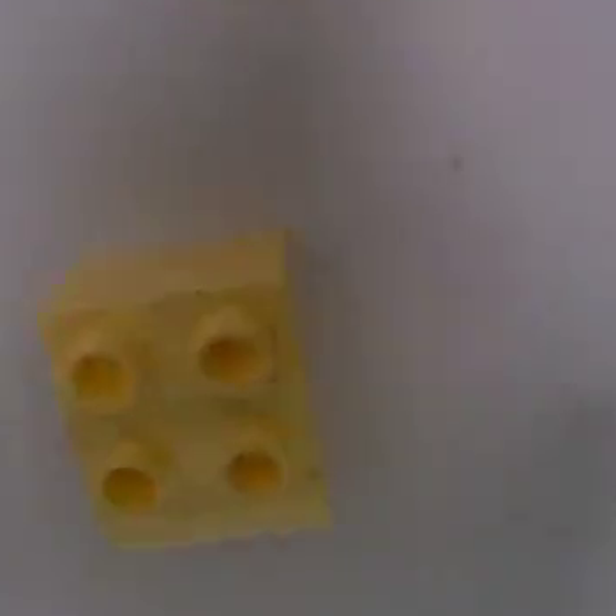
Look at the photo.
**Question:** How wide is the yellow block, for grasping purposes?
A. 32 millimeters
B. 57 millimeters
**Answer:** A

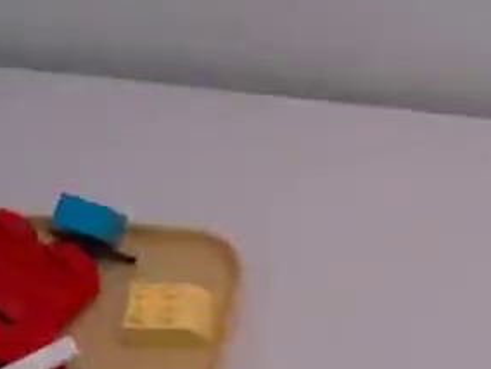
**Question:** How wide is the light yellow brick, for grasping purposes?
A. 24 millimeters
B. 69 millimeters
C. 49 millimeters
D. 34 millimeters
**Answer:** D

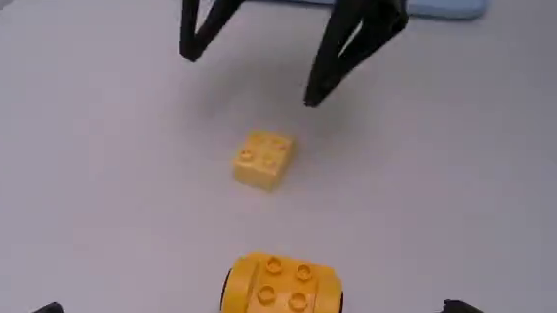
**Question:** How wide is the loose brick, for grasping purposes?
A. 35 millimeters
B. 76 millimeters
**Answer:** A

